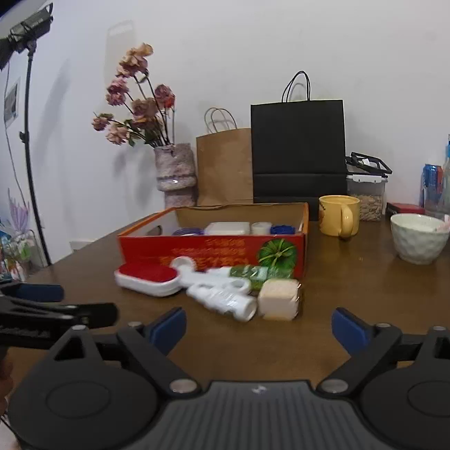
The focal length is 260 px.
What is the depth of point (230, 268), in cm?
37.6
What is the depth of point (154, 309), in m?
0.328
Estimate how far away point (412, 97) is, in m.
0.571
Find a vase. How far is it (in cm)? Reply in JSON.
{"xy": [176, 172], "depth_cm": 75.9}
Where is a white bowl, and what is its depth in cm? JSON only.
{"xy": [418, 244], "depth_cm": 37.7}
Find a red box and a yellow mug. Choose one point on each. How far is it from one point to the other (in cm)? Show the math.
Red box: at (149, 241), depth ≈ 40.9 cm
Yellow mug: at (339, 211), depth ≈ 53.0 cm
Gap in the image plane ≈ 36.4 cm
Depth gap = 53.0 - 40.9 = 12.1 cm
Distance = sqrt(gap in the image plane^2 + depth gap^2) = sqrt(36.4^2 + 12.1^2) = 38.4 cm
